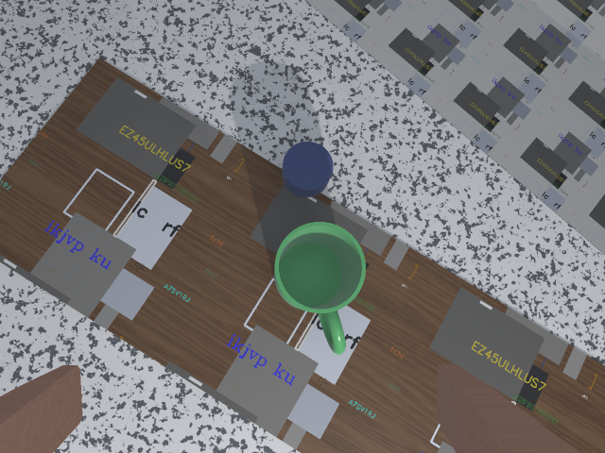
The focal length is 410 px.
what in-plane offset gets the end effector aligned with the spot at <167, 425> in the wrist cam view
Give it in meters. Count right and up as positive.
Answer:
(-0.11, -0.16)
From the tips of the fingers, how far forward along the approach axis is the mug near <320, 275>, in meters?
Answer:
0.29
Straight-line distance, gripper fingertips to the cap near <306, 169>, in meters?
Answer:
0.30
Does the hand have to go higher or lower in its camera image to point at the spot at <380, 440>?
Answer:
down
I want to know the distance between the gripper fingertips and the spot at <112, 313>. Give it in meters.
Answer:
0.32
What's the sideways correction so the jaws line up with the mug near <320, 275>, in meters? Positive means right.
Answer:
+0.03
